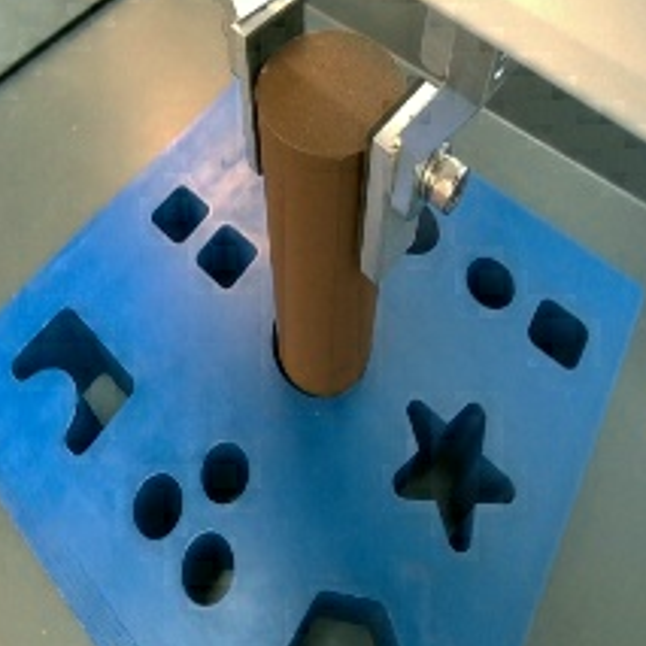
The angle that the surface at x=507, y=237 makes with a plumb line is 89°.
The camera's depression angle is 59°.
